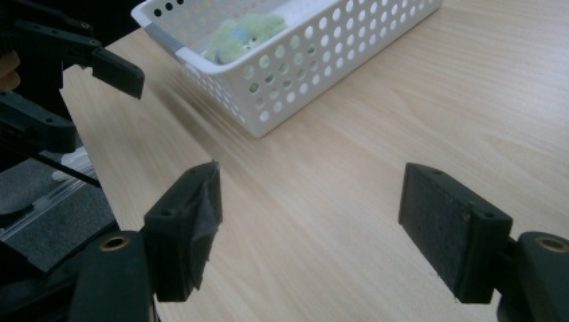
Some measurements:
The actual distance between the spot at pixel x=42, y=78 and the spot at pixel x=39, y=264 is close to 112.6 cm.
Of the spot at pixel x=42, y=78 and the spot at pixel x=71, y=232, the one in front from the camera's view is the spot at pixel x=42, y=78.
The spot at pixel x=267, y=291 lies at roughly 18.3 cm from the camera.
